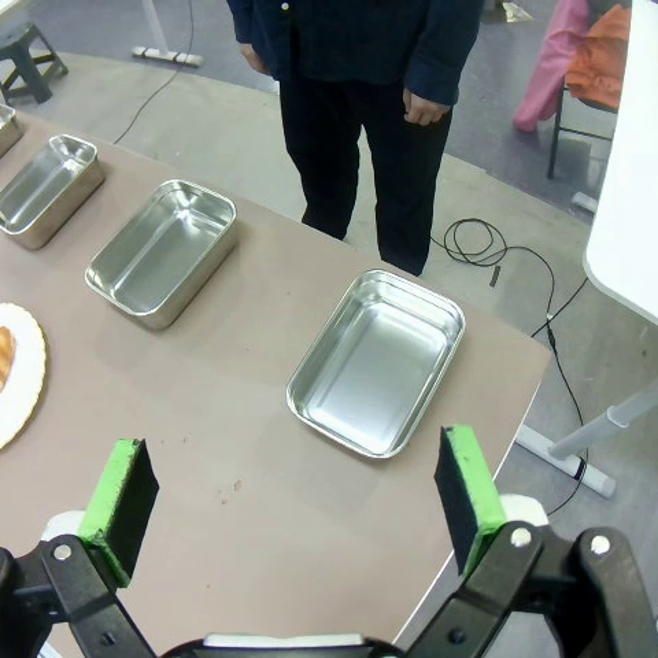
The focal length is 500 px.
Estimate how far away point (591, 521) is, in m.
1.148
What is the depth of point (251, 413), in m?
0.527
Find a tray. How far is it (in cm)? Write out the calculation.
Position in the image: (363, 387)
Edges: (320, 333), (434, 392)
Span in pixels = √((434 - 320)² + (392 - 333)²) = 128 px
True span ≈ 13.4 cm
Depth = focal length · true span / span in pixels = 500 · 13.4 / 128 = 52.3 cm
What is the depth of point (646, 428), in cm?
122.2
